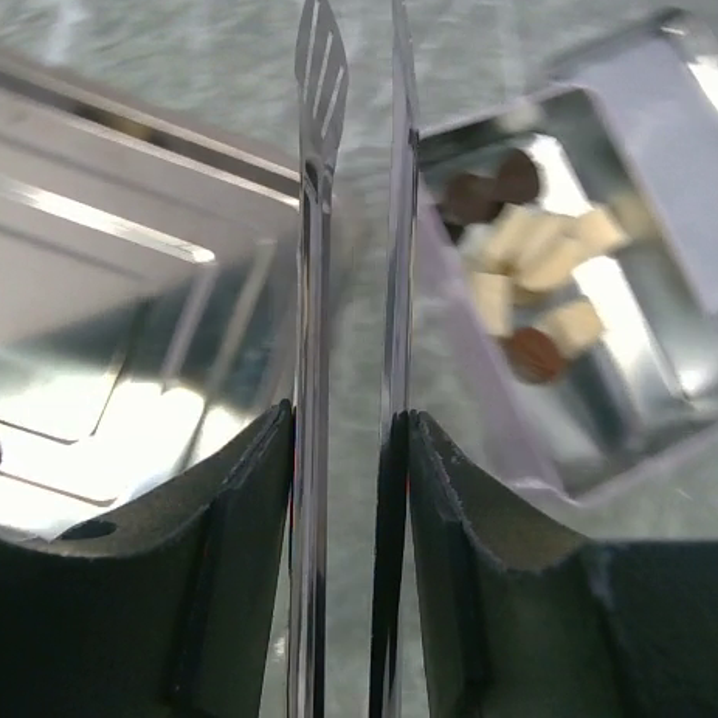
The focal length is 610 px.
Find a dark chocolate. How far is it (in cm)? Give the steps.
Location: (520, 176)
Endpoints: (513, 203), (527, 155)
Size in pixels = √((527 − 513)² + (203 − 155)²) = 50 px
Physical size ≈ 2.8 cm
Depth = focal length × physical size ÷ size in pixels = 610 × 2.8 ÷ 50 = 34.2 cm
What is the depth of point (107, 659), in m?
0.06
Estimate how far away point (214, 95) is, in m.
0.33
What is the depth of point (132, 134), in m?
0.31
